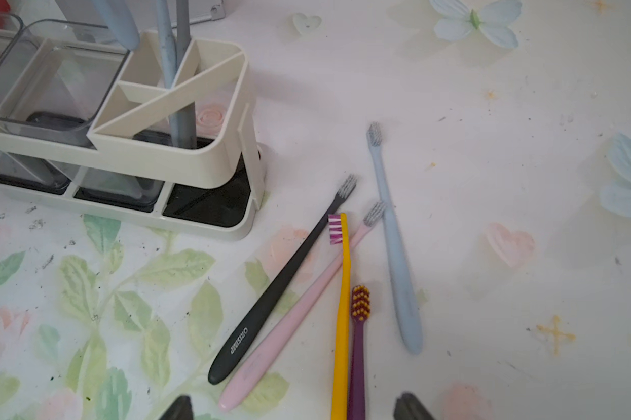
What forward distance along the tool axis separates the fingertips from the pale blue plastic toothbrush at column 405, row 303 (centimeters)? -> 13.5 centimeters
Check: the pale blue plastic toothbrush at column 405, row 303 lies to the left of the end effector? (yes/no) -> no
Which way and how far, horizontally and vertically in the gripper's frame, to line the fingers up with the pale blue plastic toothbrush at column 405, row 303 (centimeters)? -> right by 8.1 centimeters / down by 7.8 centimeters
